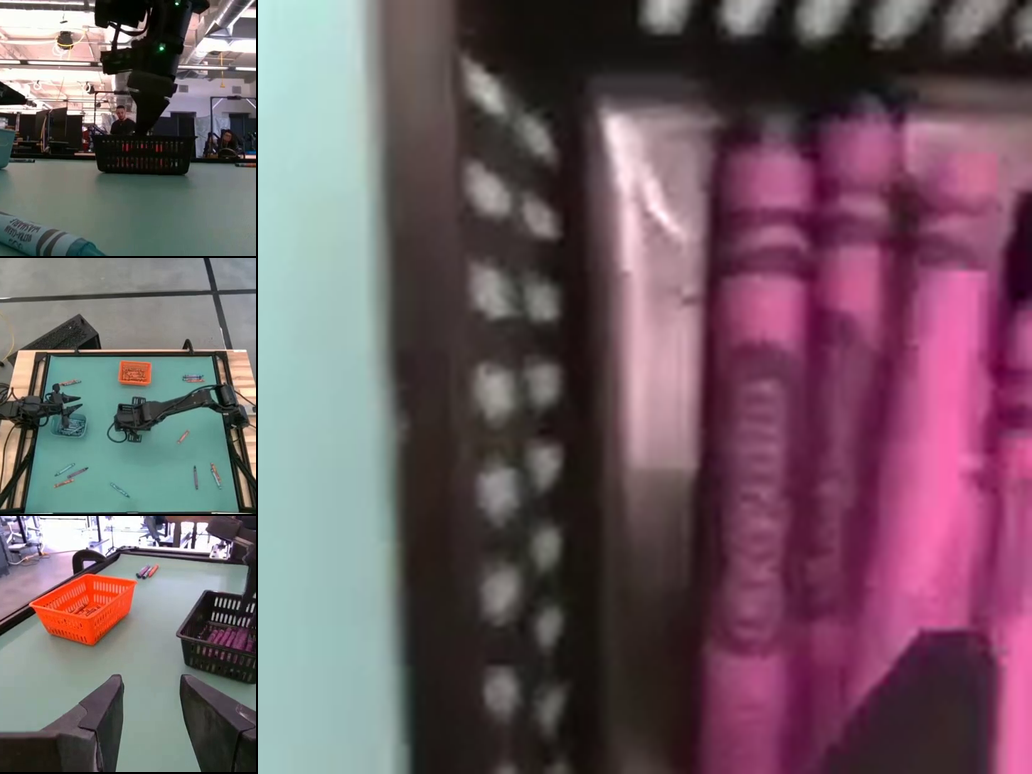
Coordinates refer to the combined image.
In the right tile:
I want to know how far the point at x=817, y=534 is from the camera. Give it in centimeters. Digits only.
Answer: 13.9
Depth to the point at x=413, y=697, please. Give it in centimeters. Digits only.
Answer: 9.5
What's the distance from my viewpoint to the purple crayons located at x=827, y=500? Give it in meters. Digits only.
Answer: 0.139
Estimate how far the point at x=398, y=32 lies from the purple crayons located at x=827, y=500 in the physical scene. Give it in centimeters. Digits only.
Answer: 6.1
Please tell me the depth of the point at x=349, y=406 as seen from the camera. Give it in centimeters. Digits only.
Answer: 15.4
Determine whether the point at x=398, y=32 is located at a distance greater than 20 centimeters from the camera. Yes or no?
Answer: No
